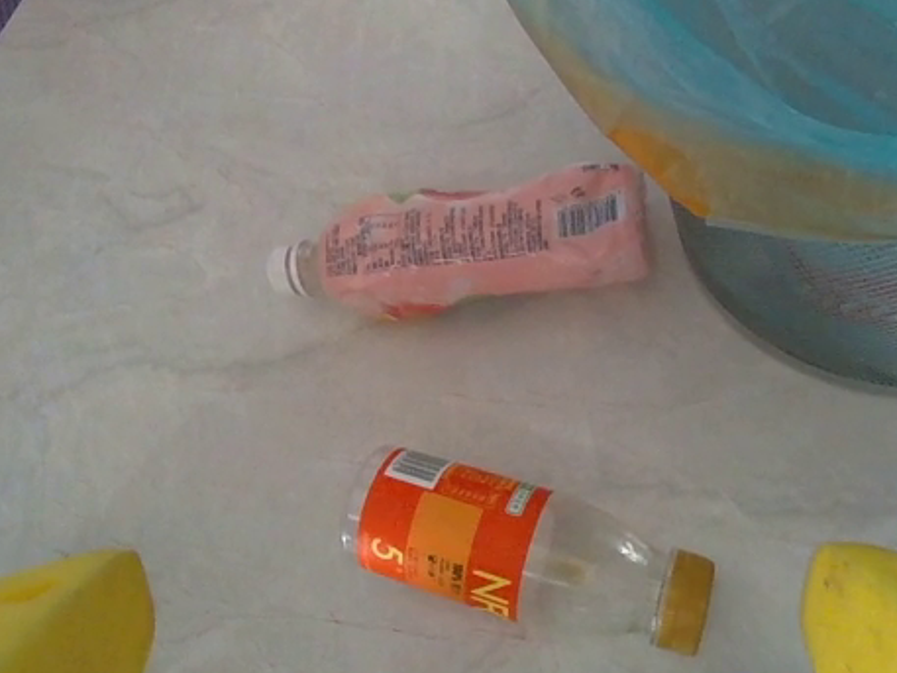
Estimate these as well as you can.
Suppose the planner flips the frame vertically. Which side, left or right, holds the bag at [835, 53]? Answer: right
If the camera pans left, does the bag at [835, 53] leave the frame later or earlier than whatever is at the centre right now? Answer: earlier
